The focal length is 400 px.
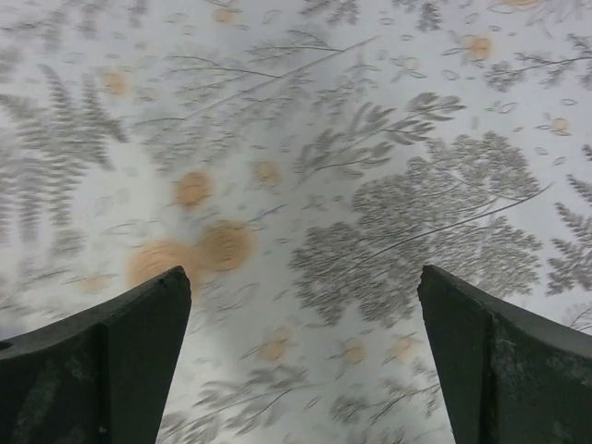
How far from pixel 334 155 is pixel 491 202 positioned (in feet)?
0.315

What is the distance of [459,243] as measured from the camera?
0.231 metres

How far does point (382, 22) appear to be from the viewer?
0.238 metres

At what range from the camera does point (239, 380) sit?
23.5 centimetres

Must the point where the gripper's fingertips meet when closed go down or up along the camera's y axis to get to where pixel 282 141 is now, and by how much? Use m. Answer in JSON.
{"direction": "up", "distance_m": 0.068}

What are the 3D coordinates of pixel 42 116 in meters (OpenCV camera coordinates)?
(-0.156, -0.065, 0.248)

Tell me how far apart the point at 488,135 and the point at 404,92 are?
56 millimetres

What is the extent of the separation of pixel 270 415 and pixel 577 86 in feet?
0.873

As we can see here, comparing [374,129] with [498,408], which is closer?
[498,408]

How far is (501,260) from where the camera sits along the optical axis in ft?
0.753

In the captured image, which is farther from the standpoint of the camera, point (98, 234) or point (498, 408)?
point (98, 234)

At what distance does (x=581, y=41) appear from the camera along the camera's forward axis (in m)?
0.232

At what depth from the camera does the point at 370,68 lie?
0.238 meters

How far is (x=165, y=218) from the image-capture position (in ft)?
0.791

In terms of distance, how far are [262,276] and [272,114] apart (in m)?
0.096

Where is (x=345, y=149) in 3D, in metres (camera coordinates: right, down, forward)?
(0.029, -0.043, 0.237)

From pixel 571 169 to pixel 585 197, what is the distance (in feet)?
0.059

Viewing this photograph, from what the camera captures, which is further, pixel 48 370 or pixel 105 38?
pixel 105 38

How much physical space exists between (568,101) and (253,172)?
19.1cm

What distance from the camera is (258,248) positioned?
237mm

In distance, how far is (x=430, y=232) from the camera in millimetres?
232

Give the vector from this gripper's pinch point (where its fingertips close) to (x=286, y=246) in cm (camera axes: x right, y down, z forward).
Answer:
(-0.9, -0.6, 8.8)

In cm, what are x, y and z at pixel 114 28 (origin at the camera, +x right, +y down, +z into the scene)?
(-11.1, -11.9, 24.8)

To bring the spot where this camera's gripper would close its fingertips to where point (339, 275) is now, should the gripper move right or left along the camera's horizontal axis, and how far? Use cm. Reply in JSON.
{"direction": "right", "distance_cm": 2.2}

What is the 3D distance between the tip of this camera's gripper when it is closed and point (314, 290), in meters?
0.088
